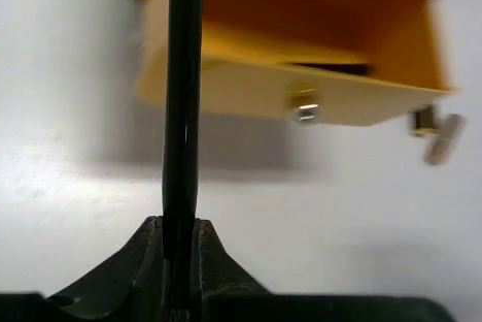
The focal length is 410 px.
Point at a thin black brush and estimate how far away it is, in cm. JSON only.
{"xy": [186, 46], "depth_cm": 12.9}
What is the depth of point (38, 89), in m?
0.35
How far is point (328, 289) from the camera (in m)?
0.43
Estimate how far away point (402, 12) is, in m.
0.33
